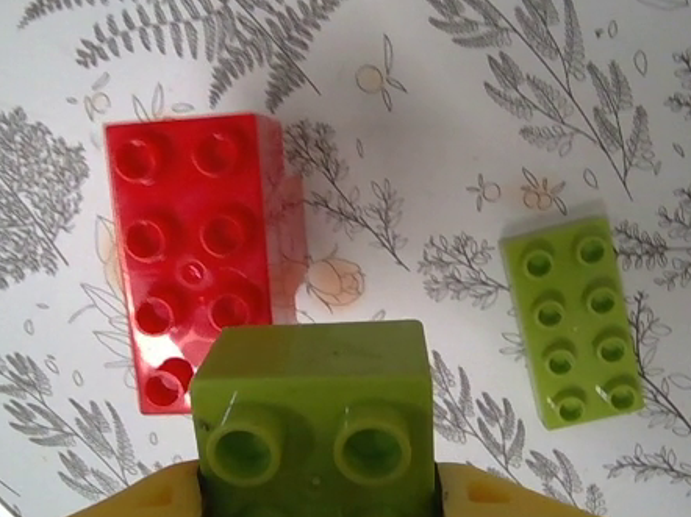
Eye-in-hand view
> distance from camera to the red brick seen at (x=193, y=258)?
around 13.0cm
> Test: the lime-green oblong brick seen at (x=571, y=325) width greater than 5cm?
nope
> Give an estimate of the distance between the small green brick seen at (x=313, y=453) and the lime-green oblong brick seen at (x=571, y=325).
around 13.4cm
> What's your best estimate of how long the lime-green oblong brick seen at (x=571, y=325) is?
around 6.4cm
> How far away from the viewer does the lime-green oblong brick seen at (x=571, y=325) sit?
around 18.9cm
